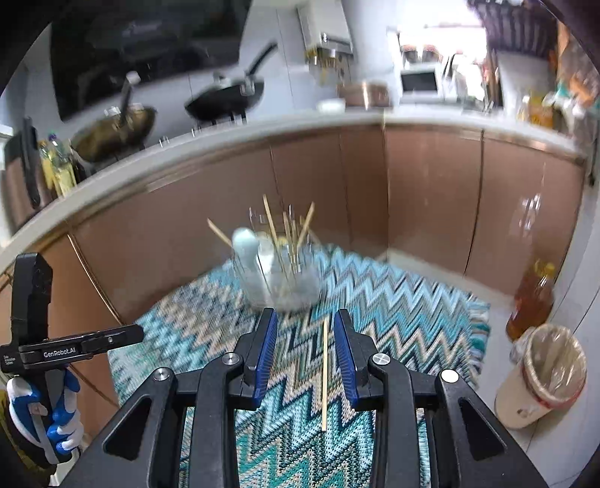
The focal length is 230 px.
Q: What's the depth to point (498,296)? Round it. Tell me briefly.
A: Point (498,296) is at a depth of 74 centimetres.
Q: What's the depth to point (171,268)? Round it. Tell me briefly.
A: Point (171,268) is at a depth of 52 centimetres.
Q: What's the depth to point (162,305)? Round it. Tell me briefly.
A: Point (162,305) is at a depth of 47 centimetres.
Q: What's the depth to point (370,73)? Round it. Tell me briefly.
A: Point (370,73) is at a depth of 124 centimetres.
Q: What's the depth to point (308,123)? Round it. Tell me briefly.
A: Point (308,123) is at a depth of 65 centimetres.
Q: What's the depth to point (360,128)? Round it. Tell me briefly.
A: Point (360,128) is at a depth of 81 centimetres.
